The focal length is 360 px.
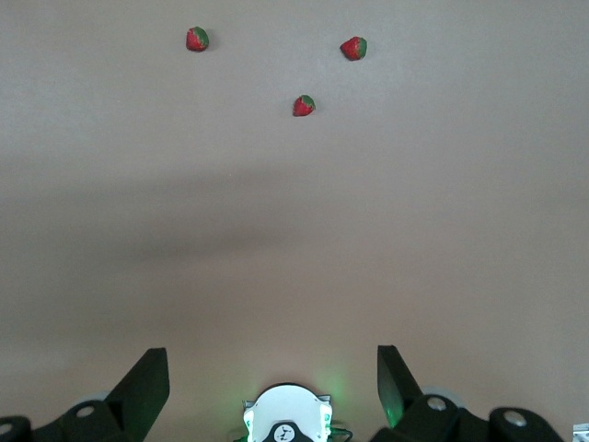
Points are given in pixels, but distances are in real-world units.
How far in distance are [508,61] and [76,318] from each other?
90.8cm

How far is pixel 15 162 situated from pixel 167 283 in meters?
0.333

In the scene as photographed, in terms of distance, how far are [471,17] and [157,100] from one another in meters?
0.519

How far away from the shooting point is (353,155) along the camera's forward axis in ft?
2.019

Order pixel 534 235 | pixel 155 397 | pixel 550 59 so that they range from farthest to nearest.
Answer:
pixel 534 235 > pixel 550 59 > pixel 155 397

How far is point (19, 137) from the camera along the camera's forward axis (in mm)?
599

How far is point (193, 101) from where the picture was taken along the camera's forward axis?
0.587 m

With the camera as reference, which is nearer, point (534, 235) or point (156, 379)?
point (156, 379)

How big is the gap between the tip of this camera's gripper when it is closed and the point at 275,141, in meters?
0.487

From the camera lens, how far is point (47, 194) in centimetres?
62.8

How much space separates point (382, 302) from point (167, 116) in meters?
0.519

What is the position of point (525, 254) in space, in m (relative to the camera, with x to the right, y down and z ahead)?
(0.435, 0.061, 0.671)

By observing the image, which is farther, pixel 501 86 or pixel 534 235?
pixel 534 235

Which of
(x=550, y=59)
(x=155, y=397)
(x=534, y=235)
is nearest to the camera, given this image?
(x=155, y=397)

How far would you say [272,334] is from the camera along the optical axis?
71.7 centimetres

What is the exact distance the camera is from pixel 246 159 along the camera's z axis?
2.020 feet

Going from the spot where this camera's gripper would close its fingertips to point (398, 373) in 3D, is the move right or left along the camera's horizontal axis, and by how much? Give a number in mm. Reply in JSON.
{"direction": "right", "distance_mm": 46}

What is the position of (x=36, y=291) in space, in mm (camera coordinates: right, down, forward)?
(-503, 133, 680)

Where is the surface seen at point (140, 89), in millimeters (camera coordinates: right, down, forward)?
(-257, -218, 580)

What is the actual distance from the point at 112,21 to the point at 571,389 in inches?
44.47

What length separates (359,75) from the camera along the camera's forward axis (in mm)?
577

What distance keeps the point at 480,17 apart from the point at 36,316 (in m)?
0.959

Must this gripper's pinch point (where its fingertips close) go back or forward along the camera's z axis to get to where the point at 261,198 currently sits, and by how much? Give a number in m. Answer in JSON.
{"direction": "forward", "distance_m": 0.472}

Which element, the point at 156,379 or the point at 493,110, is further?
the point at 493,110

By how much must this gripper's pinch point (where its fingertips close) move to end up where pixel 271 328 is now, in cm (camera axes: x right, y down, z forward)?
(-3.9, 15.2, 54.8)

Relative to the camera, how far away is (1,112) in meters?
0.587

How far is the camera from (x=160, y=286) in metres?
0.681
